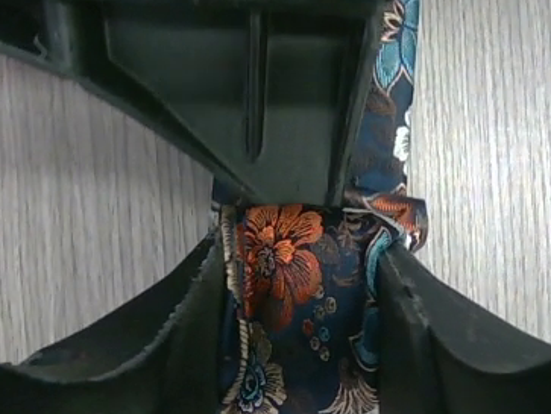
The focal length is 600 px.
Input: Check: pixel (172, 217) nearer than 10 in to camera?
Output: Yes.
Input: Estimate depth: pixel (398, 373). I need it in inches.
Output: 3.8 in.
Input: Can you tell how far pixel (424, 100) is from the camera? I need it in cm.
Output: 17.6 cm.
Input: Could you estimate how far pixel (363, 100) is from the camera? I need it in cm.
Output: 12.2 cm.
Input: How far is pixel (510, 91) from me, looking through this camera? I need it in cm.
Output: 17.2 cm.
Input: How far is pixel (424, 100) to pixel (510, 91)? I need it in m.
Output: 0.026 m.
